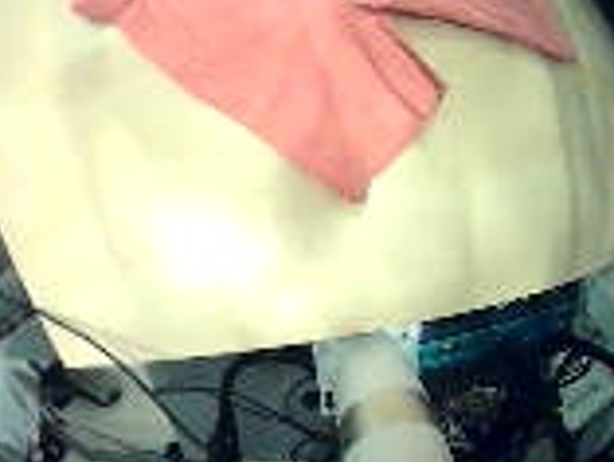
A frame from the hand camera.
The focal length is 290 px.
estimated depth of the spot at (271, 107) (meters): 0.273
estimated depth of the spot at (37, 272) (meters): 0.271
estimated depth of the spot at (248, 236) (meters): 0.294
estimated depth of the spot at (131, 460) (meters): 1.145
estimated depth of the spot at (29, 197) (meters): 0.253
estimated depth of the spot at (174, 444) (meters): 1.174
